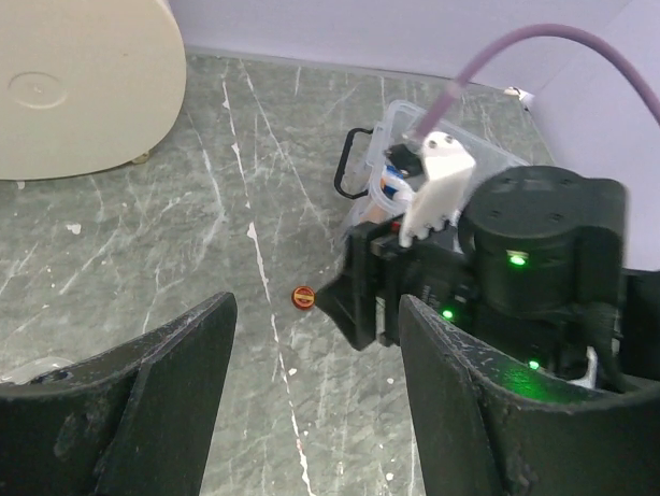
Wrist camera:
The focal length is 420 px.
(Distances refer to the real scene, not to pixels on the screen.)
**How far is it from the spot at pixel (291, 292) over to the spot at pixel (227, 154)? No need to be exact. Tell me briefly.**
Just about 194 millimetres.

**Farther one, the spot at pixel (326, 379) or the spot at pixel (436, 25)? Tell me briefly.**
Looks like the spot at pixel (436, 25).

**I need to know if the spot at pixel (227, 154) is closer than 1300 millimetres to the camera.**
Yes.

